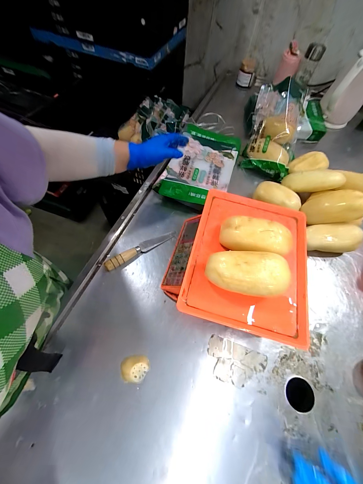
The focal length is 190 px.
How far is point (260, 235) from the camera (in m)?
0.362
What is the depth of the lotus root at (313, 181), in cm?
58.6
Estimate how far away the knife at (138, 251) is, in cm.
51.9
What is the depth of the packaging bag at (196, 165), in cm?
65.0
